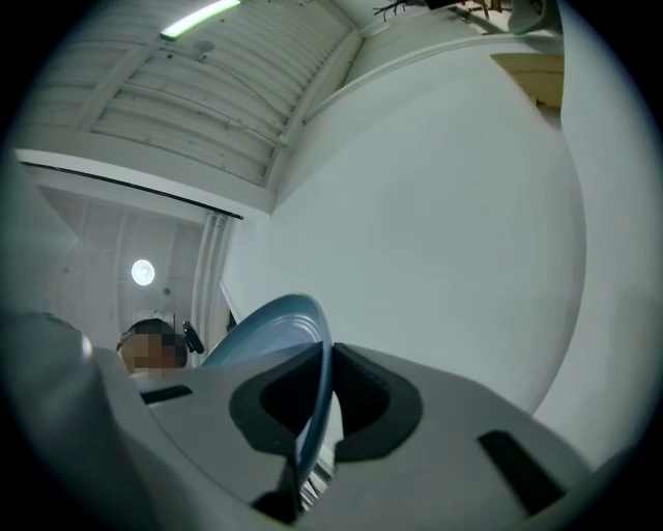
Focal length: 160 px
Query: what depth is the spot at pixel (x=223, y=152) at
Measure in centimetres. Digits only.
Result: 106.9
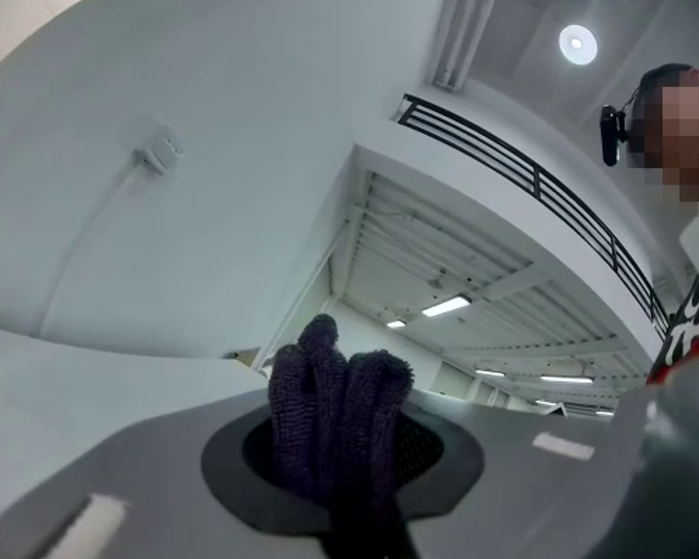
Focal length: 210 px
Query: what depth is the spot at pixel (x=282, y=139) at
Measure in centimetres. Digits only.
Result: 73.0
